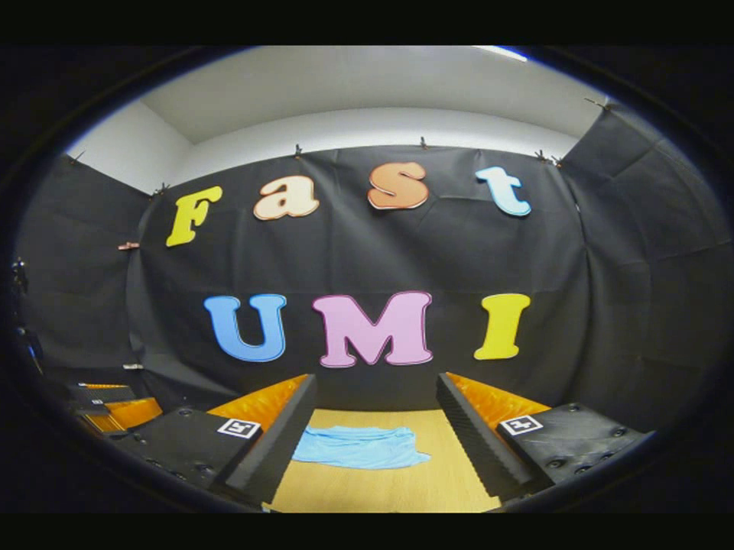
How far away from the viewer does the point at (503, 135) sit? About 112.5 centimetres.
I want to know how far the point at (475, 260) is from the camera. About 69.5 centimetres.
Range to the point at (214, 302)? About 74.7 centimetres.
What's the camera depth reading for the point at (375, 131)? About 119.3 centimetres.
Looking at this photo, is the point at (254, 196) farther from the camera than the point at (271, 151)? No.
Looking at this photo, what's the depth of the point at (505, 249)? About 70.2 centimetres.
